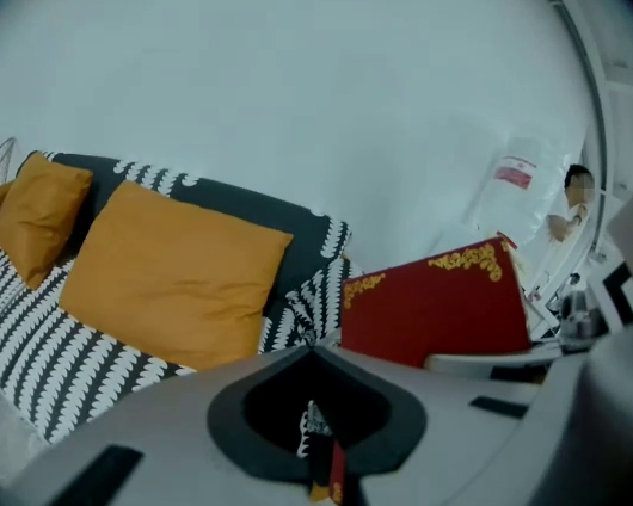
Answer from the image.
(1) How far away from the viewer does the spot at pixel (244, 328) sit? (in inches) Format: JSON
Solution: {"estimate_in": 12.3}
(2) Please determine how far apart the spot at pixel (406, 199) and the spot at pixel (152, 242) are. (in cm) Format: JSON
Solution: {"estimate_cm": 72.9}
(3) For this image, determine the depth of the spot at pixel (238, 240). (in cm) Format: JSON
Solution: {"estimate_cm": 37.7}
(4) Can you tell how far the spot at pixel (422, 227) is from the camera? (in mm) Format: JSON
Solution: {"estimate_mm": 644}
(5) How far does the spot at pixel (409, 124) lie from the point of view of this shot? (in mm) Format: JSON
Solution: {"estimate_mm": 457}
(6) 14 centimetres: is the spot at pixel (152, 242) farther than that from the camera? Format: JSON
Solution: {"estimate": true}
